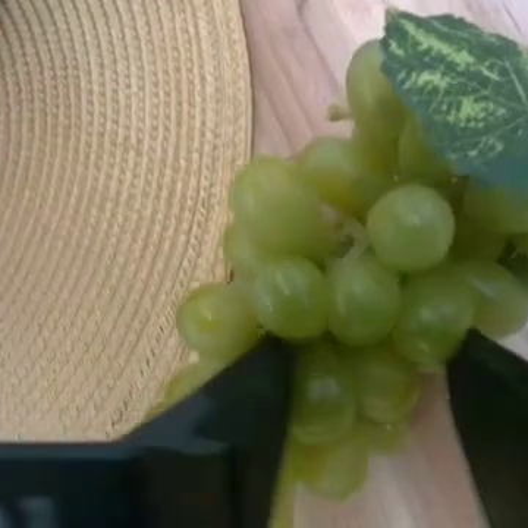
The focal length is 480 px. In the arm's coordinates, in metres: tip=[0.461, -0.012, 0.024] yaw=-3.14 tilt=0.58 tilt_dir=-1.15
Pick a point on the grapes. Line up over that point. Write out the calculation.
Grapes: at (390, 279)
Spot straight below the gripper: (368, 348)
Error right in the picture ≈ 0.007 m
Error up in the picture ≈ 0.014 m
Picture right, in the arm's axes = (cos(yaw), sin(yaw)) = (cos(-3.14), sin(-3.14)) = (-1.000, -0.002)
Picture up, in the arm's axes = (-sin(yaw), cos(yaw)) = (0.002, -1.000)
Move = error right * picture right + error up * picture up = 0.007 * (-1.000, -0.002) + 0.014 * (0.002, -1.000) = (-0.007, -0.014) m
Goal = tip + move = (0.461, -0.012) + (-0.007, -0.014) = (0.454, -0.026) m
Length of the move = sqrt((-0.007)^2 + (-0.014)^2) = 0.016 m
Lined up before the move (within 0.02 m)? 0.016 < 0.02, so yes
